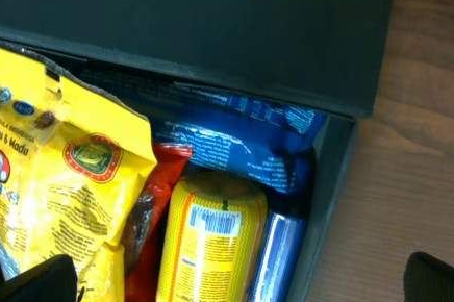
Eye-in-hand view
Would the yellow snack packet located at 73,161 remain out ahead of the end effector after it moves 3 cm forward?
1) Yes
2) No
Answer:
1) Yes
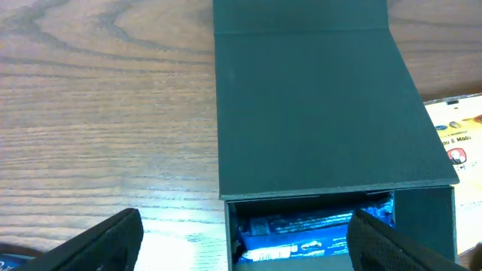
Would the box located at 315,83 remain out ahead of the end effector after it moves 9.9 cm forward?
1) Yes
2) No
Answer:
1) Yes
